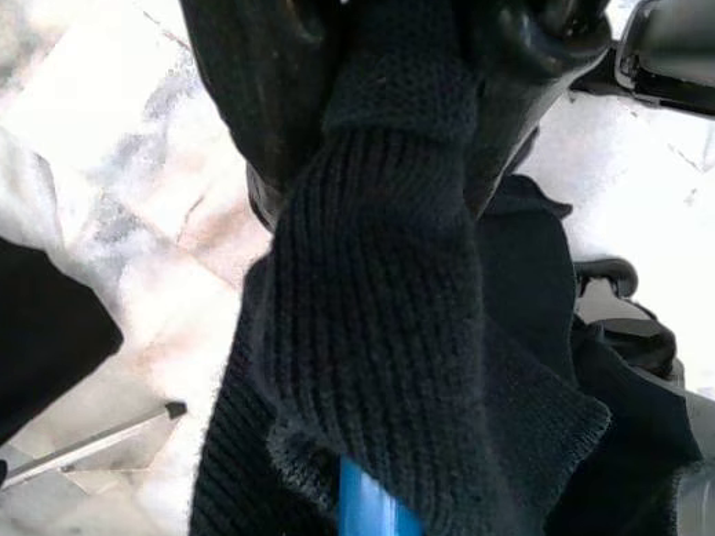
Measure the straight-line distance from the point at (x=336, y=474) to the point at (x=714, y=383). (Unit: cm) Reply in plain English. As the crow flies, the point at (x=336, y=474) to the point at (x=714, y=383) is 92.2 cm.
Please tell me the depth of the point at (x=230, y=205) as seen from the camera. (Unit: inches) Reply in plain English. The point at (x=230, y=205) is at a depth of 33.5 in.
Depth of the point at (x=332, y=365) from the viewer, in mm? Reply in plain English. The distance from the camera to the point at (x=332, y=365) is 55 mm.
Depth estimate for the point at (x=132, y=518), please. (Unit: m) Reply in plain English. The estimated depth of the point at (x=132, y=518) from the camera is 1.054 m.
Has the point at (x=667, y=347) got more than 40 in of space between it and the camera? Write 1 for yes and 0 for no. 0
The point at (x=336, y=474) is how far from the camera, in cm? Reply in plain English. The depth of the point at (x=336, y=474) is 6.4 cm.
